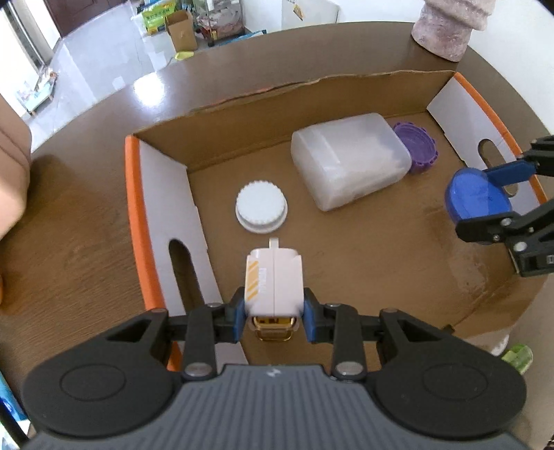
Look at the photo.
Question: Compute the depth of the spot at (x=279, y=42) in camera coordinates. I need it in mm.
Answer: roughly 305 mm

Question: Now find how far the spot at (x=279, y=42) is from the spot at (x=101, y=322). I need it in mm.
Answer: roughly 408 mm

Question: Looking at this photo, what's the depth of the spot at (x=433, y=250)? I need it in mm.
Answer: roughly 197 mm

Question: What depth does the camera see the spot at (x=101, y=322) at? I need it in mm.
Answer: roughly 178 mm

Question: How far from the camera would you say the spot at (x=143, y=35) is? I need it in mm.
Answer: roughly 1682 mm

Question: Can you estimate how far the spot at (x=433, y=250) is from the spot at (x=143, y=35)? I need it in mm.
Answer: roughly 2760 mm

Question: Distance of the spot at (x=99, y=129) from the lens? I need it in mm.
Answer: roughly 252 mm

